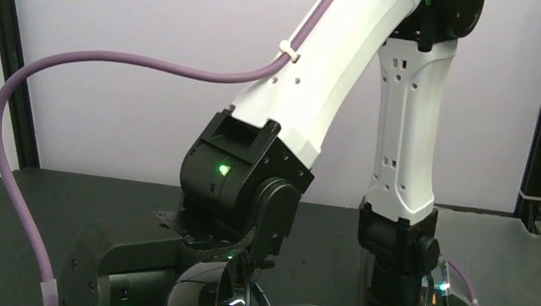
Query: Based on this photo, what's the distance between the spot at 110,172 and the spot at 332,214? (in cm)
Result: That's roughly 48.7cm.
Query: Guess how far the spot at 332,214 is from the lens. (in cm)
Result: Looks like 78.5cm.
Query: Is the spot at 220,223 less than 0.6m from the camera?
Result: Yep.
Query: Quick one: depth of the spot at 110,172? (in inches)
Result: About 37.4in.
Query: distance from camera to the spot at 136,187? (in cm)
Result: Maybe 86.2cm.
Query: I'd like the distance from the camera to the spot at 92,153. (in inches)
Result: That's 37.2in.
